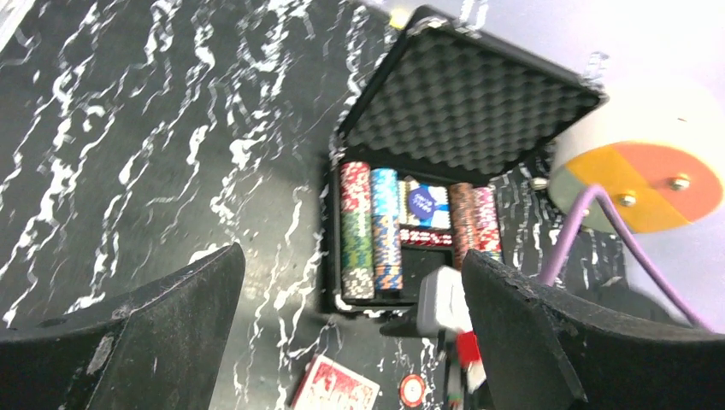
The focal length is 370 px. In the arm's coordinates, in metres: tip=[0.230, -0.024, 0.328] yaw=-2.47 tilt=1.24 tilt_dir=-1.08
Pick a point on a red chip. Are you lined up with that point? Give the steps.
Red chip: at (411, 384)
Spot straight below the gripper: (220, 301)
Gap right in the picture ≈ 0.256 m
Gap up in the picture ≈ -0.099 m
Picture right, in the arm's axes = (cos(yaw), sin(yaw)) = (cos(-2.47), sin(-2.47)) = (-0.783, -0.622)
Picture up, in the arm's axes = (-sin(yaw), cos(yaw)) = (0.622, -0.783)
Move = gap right · picture right + gap up · picture up = 0.256 · (-0.783, -0.622) + (-0.099) · (0.622, -0.783) = (-0.262, -0.082) m
New position = tip + move = (0.230, -0.024) + (-0.262, -0.082) = (-0.032, -0.106) m
Distance to move = √((-0.262)² + (-0.082)²) = 0.275 m
Lined up (within 0.02 m)? 0.275 ≥ 0.02, so no
